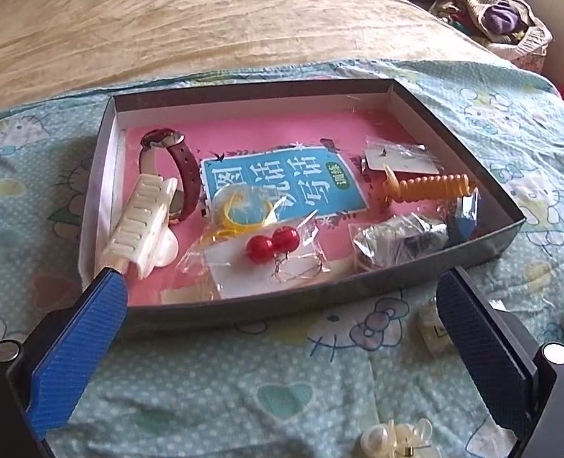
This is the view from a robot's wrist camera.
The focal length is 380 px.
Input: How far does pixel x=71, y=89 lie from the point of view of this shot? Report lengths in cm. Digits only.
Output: 37.0
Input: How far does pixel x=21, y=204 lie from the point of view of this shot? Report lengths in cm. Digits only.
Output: 25.3
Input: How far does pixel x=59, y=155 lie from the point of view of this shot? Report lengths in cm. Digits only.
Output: 29.9
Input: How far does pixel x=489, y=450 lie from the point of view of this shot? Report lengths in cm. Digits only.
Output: 17.9
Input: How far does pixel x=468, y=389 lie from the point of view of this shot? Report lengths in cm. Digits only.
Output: 20.7
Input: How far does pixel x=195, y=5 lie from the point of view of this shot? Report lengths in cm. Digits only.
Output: 59.1
